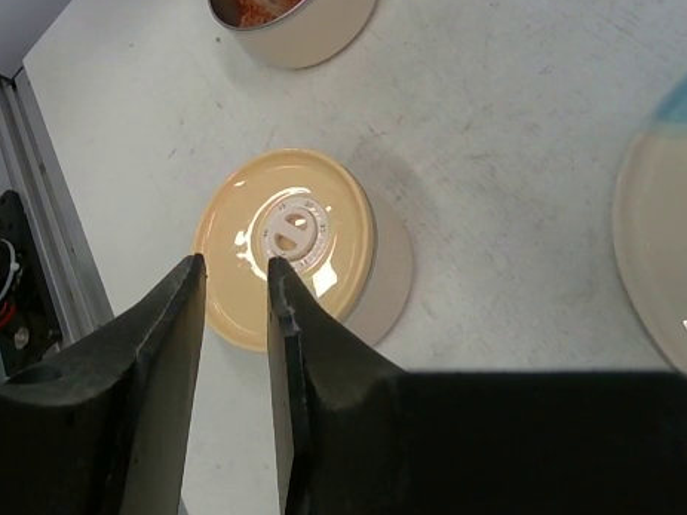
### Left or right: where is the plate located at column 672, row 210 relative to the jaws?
Right

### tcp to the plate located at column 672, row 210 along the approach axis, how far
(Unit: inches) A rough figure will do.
4in

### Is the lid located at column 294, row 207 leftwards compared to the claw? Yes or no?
No

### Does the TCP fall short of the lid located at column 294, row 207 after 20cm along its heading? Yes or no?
No

